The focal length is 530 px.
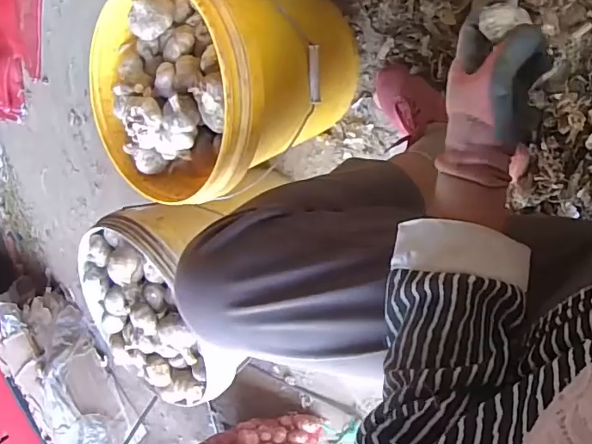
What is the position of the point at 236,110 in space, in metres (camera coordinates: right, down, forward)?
(-0.068, -0.118, 0.573)

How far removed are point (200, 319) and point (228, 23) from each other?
308 mm

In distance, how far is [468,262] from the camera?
0.400 metres

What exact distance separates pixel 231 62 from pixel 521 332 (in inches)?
15.63

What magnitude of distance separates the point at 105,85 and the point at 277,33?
28.7 cm

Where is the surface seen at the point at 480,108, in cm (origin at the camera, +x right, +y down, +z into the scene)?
(14.4, -8.9, 39.1)

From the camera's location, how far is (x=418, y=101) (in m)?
0.691

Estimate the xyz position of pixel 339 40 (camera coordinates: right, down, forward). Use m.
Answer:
(0.058, -0.272, 0.769)

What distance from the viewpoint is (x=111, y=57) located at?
0.716 metres

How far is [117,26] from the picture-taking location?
0.674 meters

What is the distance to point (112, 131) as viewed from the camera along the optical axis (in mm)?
734

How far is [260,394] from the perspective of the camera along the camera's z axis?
126.1cm

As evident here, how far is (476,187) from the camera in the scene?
414 mm

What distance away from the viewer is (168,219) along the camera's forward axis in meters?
0.749

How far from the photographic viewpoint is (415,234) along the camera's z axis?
0.431m
